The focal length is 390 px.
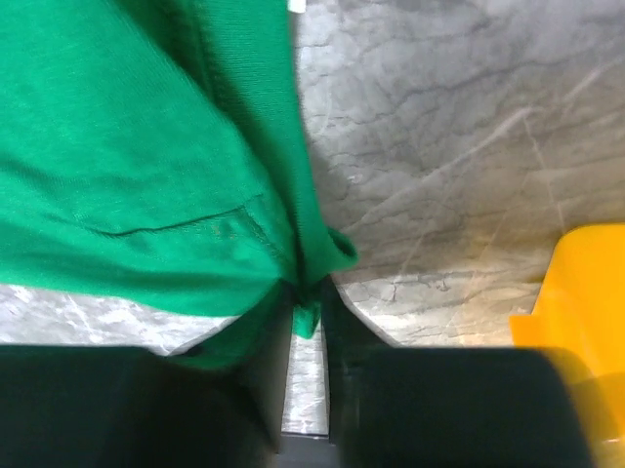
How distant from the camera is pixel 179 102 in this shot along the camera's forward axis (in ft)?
0.32

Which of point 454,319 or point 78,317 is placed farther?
point 78,317

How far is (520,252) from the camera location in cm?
12.5

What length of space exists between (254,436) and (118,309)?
158mm

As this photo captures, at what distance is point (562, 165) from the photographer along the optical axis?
0.10 meters

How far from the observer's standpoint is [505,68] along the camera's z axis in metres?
0.08

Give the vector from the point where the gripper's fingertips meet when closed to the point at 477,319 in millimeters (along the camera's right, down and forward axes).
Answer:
(70, 17, 8)

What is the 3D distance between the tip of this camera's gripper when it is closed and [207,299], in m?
0.05

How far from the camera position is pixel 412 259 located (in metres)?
0.14

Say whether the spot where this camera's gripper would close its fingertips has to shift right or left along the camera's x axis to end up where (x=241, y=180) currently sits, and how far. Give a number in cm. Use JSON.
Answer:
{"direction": "left", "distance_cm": 1.8}

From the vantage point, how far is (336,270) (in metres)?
0.14

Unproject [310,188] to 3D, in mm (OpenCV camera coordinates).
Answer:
(-3, -13, 115)

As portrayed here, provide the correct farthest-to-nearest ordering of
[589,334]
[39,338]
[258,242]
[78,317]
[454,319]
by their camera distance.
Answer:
1. [39,338]
2. [78,317]
3. [454,319]
4. [258,242]
5. [589,334]

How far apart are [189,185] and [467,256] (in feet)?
0.31

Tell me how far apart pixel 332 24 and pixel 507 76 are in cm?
4.1

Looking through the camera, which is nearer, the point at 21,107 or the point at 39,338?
the point at 21,107

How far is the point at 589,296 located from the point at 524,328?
0.04m

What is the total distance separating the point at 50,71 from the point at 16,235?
0.08 metres

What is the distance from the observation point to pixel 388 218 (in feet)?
0.40

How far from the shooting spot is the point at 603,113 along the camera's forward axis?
0.291 feet

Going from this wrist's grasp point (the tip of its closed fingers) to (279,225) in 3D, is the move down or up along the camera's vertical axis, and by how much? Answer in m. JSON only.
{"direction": "up", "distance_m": 0.021}

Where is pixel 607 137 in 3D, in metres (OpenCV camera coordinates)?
(0.070, -0.023, 0.093)

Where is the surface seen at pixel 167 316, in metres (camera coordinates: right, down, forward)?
(-0.077, 0.042, 0.192)

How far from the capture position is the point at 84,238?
0.468 ft

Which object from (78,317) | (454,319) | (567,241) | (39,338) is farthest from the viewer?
(39,338)

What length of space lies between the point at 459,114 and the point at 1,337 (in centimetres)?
30.3

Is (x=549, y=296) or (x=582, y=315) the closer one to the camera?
(x=582, y=315)
